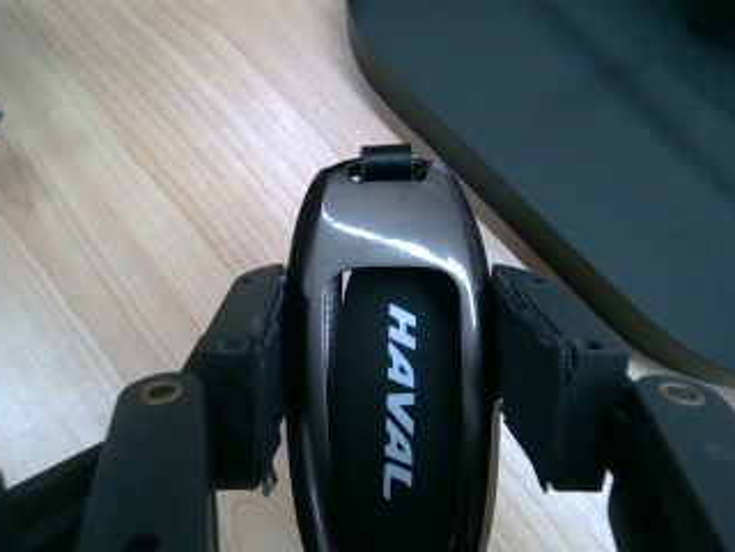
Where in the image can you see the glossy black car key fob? (393, 389)
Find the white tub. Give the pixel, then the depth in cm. Can't see any white tub
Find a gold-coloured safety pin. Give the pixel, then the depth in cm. Can't see any gold-coloured safety pin
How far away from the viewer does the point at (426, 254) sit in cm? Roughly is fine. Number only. 8
